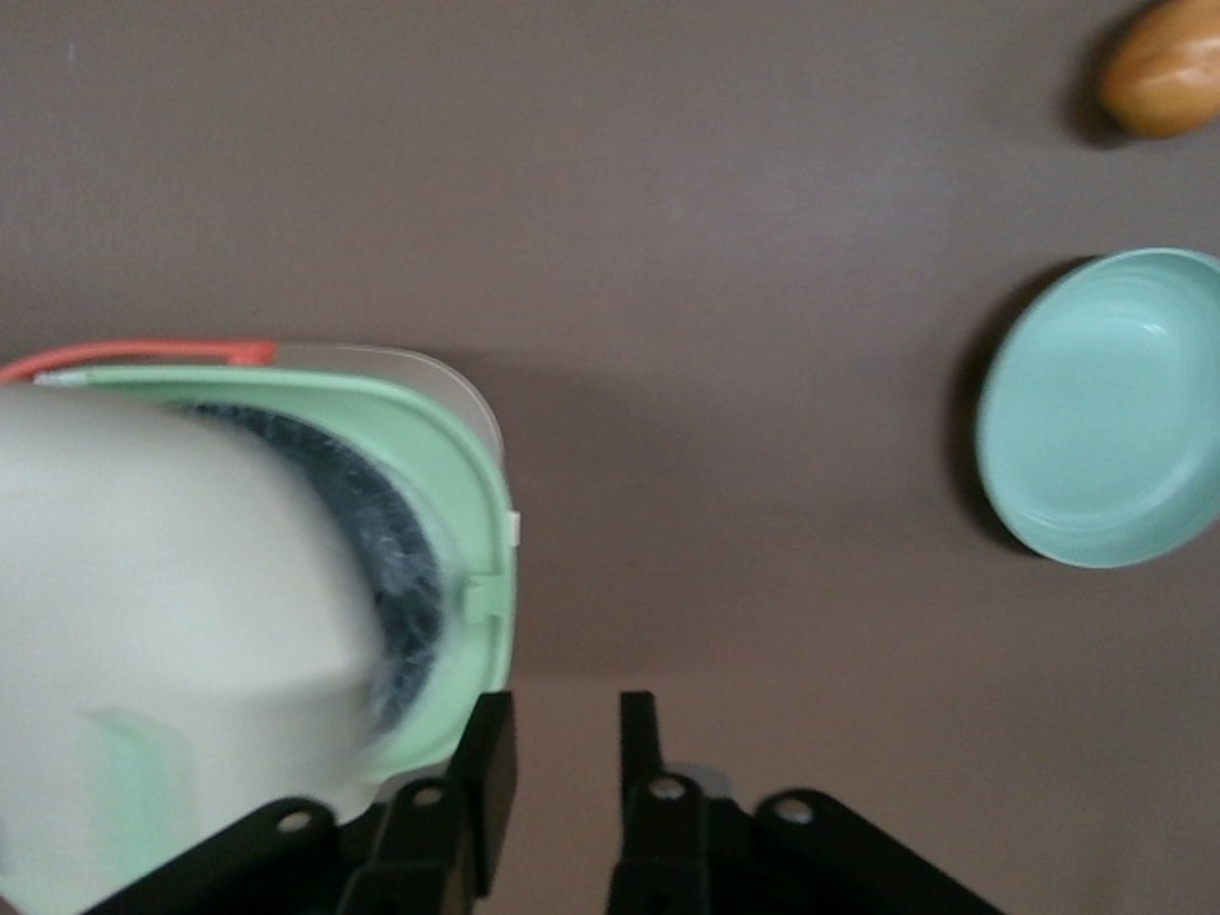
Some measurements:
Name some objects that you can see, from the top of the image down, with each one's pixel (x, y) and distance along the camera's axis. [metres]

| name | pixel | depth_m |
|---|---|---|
| brown potato | [1161, 81] | 0.377 |
| light green bowl | [1098, 429] | 0.463 |
| light green bowl | [458, 488] | 0.257 |

